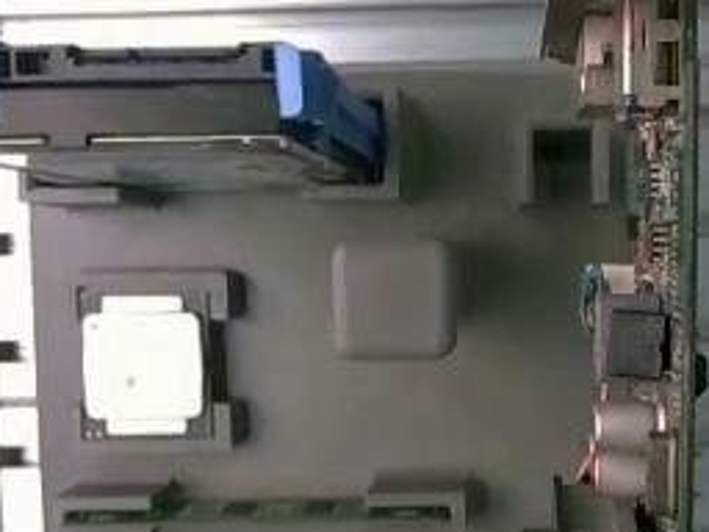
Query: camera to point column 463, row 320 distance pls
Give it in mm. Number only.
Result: 405
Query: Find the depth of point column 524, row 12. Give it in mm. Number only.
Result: 403
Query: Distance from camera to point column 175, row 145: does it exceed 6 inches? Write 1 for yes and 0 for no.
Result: 1
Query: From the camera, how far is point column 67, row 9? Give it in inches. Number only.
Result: 17
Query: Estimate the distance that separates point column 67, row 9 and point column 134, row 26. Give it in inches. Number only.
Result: 1
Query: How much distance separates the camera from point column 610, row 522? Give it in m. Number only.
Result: 0.14
